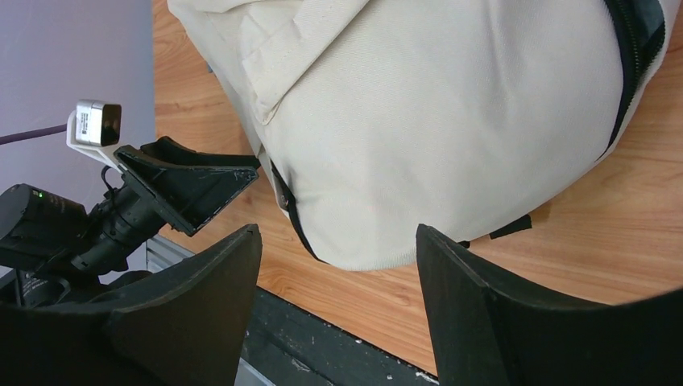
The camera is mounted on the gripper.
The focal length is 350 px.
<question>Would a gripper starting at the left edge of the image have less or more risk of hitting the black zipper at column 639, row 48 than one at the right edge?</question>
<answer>less</answer>
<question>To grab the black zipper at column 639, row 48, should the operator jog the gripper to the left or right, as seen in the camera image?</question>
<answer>right</answer>
